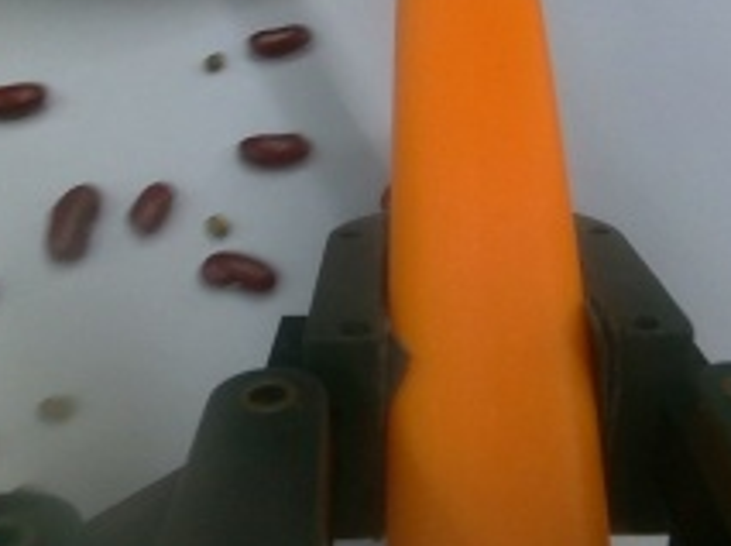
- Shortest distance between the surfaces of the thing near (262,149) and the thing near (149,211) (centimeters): 1.7
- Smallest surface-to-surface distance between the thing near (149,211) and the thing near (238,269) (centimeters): 1.4
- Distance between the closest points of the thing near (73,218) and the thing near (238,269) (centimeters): 2.4
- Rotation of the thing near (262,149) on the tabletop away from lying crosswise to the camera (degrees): 5
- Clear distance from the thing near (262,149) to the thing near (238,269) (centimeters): 2.4
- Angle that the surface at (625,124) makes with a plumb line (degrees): 90
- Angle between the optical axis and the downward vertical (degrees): 29
